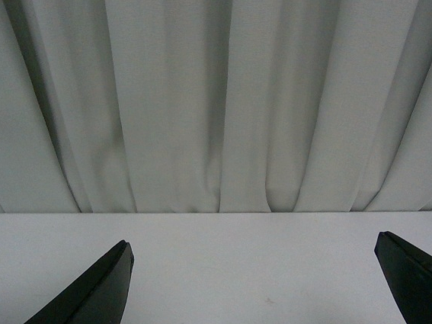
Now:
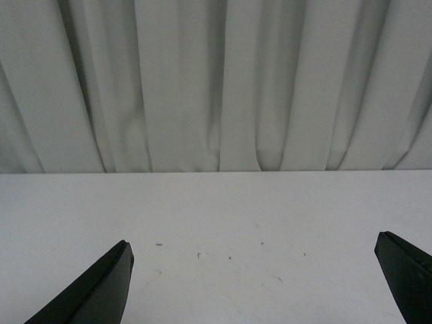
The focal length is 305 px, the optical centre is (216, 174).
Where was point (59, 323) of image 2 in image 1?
on the gripper
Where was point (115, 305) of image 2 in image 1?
on the gripper
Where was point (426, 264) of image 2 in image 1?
on the gripper
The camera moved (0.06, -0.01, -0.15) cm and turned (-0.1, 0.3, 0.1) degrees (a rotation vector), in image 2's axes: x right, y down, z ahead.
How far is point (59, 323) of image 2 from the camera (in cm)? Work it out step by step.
Same point in image 1: it moves with the camera, so can't triangulate
Estimated depth: about 6.5 cm
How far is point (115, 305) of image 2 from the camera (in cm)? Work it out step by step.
Same point in image 1: it moves with the camera, so can't triangulate
Estimated depth: about 8.7 cm
